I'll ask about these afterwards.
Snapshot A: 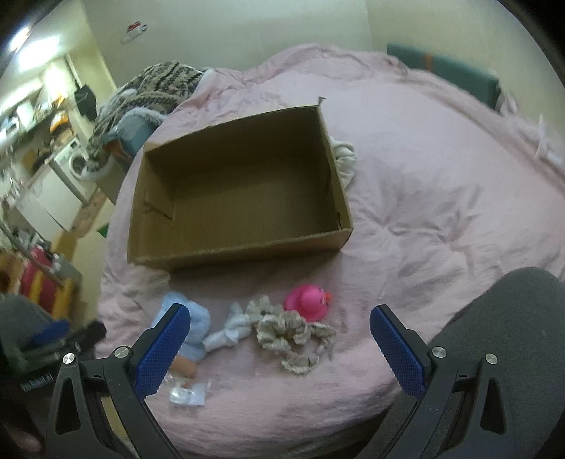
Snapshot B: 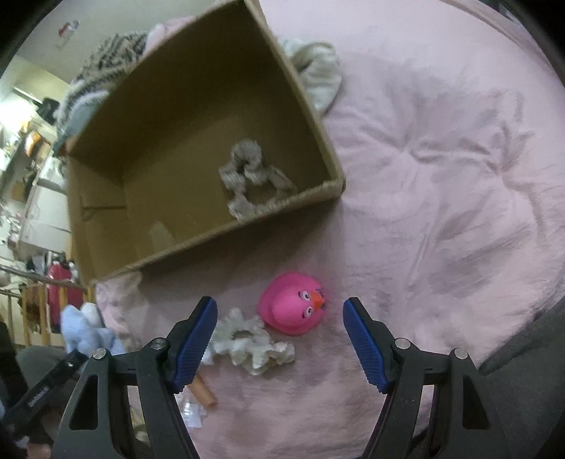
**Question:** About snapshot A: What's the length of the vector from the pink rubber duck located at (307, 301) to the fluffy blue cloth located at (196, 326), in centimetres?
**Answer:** Roughly 12.3 centimeters in a straight line.

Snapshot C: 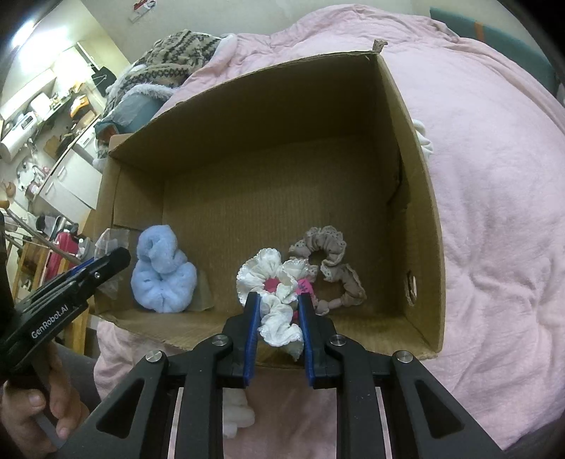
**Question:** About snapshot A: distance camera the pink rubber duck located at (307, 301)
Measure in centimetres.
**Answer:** It's roughly 21.5 centimeters from the lens.

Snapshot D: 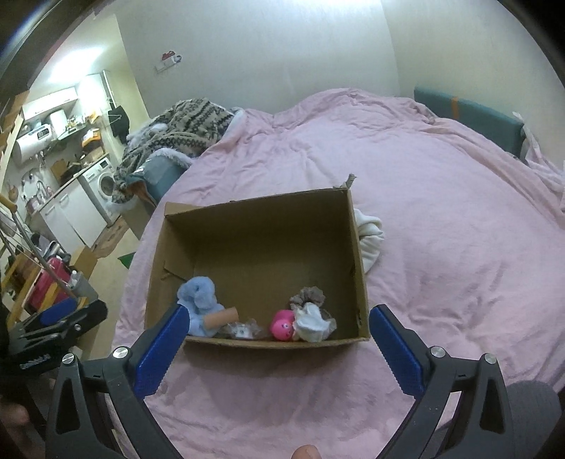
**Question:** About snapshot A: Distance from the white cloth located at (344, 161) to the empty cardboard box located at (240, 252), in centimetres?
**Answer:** Around 24.1 centimeters, point to point.

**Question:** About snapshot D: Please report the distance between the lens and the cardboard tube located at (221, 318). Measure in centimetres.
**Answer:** Somewhere near 28.5 centimeters.

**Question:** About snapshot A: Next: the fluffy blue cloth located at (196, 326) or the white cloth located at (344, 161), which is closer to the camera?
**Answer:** The nearer one is the fluffy blue cloth.

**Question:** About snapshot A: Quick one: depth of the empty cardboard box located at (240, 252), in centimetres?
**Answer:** 23.7 centimeters or so.

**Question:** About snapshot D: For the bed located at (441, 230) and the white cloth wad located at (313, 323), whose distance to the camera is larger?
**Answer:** The bed is further away.

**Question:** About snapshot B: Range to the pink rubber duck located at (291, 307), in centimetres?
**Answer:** Approximately 12.6 centimeters.

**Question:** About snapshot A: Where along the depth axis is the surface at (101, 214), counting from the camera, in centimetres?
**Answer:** Roughly 159.5 centimeters.

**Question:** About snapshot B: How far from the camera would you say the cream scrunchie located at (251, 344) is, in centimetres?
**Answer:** Looks like 14.8 centimeters.

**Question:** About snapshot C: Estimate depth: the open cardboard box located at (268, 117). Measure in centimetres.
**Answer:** About 16.6 centimeters.

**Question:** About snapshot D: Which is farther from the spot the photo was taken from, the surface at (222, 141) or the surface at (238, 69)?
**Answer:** It's the surface at (238, 69).

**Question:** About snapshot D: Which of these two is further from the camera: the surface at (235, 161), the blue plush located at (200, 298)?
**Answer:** Looks like the surface at (235, 161).

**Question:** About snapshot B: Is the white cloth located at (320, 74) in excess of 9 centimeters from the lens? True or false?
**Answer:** True

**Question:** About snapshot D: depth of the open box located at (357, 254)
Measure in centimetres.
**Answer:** 23.0 centimeters.

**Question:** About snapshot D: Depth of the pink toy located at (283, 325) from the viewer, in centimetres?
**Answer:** Roughly 25.6 centimeters.

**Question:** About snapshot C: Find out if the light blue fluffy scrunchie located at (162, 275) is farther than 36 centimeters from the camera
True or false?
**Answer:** False

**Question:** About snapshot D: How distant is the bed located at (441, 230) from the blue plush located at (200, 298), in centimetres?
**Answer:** I'd say 44.8 centimeters.

